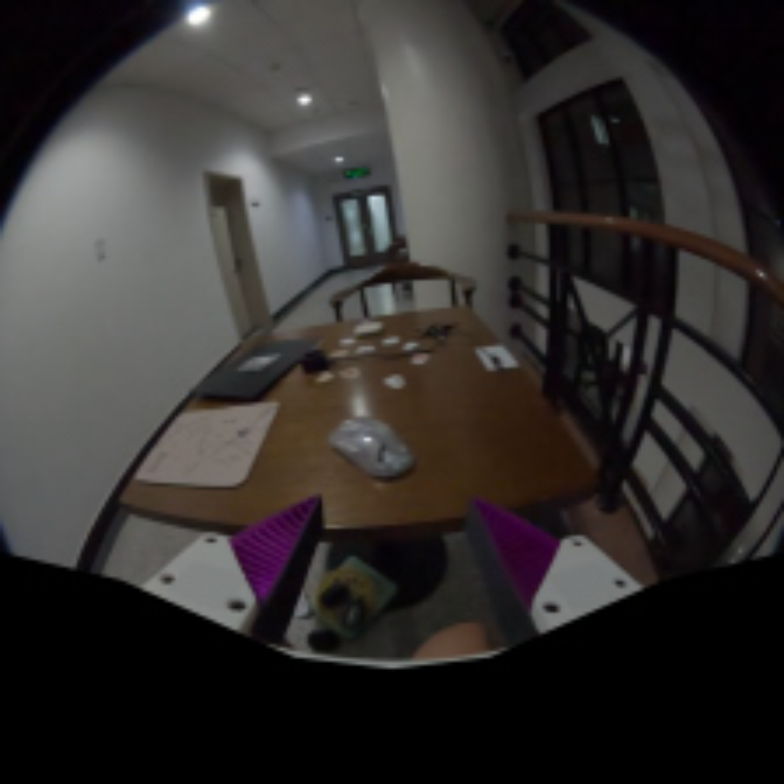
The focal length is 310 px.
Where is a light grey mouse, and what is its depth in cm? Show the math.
Location: (376, 449)
Endpoints: (357, 464), (389, 432)
Span in pixels = sqrt((389 - 357)^2 + (464 - 432)^2) = 45 px
Real span: about 5.6 cm
Depth = focal length * real span / span in pixels = 310 * 5.6 / 45 = 38.6 cm
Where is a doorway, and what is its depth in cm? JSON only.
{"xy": [365, 222], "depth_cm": 620.8}
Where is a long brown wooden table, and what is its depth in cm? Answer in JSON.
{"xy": [474, 439], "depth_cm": 38.8}
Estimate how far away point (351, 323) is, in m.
0.888
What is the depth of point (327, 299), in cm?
467.8
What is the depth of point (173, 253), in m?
1.809
